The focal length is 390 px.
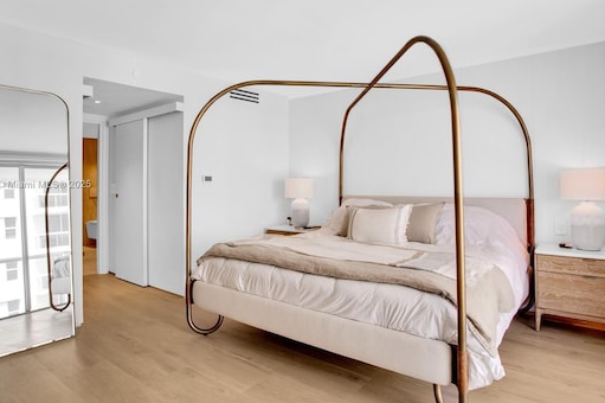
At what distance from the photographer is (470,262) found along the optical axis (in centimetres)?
248

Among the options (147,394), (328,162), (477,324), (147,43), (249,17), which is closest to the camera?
(477,324)

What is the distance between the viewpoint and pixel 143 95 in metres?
4.07

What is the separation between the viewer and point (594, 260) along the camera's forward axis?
9.20 feet

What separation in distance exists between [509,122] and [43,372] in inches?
165

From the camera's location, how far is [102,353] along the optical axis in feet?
9.40

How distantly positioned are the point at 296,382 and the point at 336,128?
3233mm

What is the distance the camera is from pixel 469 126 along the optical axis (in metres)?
3.85

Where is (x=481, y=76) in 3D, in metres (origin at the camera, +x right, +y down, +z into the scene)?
(1.78, -1.25, 3.78)

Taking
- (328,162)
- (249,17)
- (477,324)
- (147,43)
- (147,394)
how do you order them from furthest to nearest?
(328,162) > (147,43) > (249,17) > (147,394) > (477,324)

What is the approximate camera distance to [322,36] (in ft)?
10.5

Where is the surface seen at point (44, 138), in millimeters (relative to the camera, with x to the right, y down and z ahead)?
(-2025, -503, 3153)

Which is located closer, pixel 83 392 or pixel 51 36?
pixel 83 392

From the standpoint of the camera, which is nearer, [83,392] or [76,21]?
[83,392]

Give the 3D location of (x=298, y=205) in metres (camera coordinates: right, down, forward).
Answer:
(-0.04, 0.05, 4.82)

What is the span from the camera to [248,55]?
12.1ft

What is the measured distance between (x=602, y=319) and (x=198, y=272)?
3.03 meters

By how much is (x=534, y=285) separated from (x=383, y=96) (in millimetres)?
2489

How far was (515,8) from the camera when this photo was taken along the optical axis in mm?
2664

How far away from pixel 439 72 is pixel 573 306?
2.53 meters

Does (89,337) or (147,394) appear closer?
(147,394)

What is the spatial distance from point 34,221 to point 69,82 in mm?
1156

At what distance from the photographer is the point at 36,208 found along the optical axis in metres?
3.12
